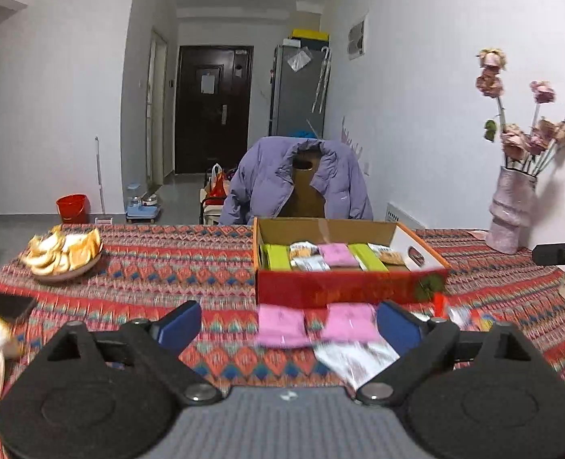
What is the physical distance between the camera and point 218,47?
4045 millimetres

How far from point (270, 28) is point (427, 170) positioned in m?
4.045

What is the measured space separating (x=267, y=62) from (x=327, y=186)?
3812mm

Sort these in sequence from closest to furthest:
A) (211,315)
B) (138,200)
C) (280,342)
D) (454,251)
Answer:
(280,342) → (211,315) → (454,251) → (138,200)

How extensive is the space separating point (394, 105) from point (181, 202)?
2580 millimetres

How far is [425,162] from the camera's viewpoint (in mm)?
1328

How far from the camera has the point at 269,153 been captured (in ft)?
4.340

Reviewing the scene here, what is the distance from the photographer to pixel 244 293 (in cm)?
48.2

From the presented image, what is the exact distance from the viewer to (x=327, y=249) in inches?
23.95

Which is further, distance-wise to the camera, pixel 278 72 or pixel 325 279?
pixel 278 72

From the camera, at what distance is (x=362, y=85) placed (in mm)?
2029

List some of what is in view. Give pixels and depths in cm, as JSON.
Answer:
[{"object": "box", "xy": [349, 286], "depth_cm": 43.8}]

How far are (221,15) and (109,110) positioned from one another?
2608 mm

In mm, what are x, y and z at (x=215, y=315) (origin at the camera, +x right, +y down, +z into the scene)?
(-98, 126, 420)

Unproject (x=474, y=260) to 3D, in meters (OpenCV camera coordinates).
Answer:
(0.479, 0.077, 0.640)

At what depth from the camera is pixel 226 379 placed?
1.023 ft

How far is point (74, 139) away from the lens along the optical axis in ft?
7.438
